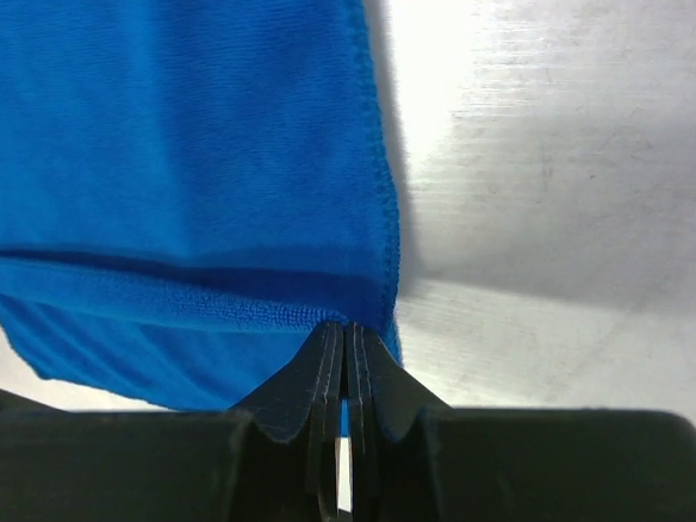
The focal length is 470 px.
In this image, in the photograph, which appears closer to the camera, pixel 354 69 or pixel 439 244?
pixel 354 69

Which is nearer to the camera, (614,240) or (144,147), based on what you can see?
(614,240)

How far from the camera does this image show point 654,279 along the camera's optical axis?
0.14 meters

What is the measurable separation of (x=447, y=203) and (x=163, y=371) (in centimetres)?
18.1

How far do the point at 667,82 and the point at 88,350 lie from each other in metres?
0.29

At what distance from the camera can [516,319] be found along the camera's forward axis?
0.16m

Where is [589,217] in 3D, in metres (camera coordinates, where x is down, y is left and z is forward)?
(-0.012, -0.068, 0.133)

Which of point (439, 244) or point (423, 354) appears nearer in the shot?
point (439, 244)

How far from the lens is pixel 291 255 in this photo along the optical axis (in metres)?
0.18

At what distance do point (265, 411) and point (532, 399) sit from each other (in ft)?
0.44

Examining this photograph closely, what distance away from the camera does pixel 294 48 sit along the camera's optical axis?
134 mm

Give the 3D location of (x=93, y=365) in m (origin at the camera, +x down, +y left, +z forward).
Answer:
(0.063, 0.153, 0.279)

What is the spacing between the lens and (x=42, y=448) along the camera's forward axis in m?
0.03

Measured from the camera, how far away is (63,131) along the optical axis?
0.611ft

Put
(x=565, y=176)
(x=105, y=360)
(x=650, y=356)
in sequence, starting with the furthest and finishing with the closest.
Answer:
(x=105, y=360), (x=650, y=356), (x=565, y=176)

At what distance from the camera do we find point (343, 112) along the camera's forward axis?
0.14m

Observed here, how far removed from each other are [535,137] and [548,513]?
0.380 feet

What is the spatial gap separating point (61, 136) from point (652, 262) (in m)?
0.22

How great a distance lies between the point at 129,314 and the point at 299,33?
0.15m

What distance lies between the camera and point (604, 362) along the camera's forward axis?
6.18 inches

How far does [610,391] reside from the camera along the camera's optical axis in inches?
6.38

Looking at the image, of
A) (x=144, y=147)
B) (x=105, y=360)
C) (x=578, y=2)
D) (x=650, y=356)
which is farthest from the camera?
(x=105, y=360)

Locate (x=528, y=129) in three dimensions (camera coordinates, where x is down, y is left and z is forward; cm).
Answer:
(-3.5, -4.8, 12.6)
